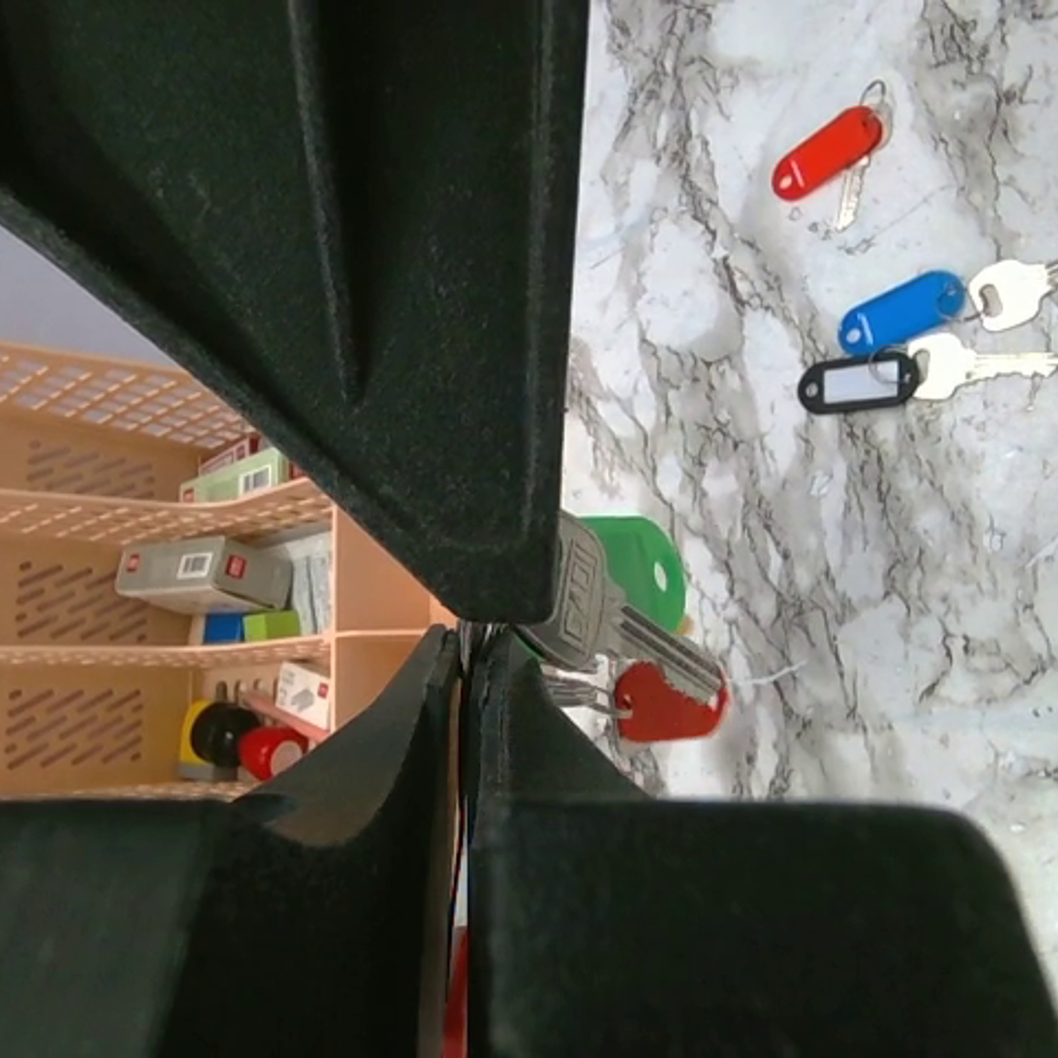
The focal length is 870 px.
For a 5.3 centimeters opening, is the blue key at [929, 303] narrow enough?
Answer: Yes.
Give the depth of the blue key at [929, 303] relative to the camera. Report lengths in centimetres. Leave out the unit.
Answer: 32.9
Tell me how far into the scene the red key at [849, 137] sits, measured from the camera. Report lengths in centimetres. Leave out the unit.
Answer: 35.6
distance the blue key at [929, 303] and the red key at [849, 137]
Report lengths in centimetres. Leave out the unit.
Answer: 8.3
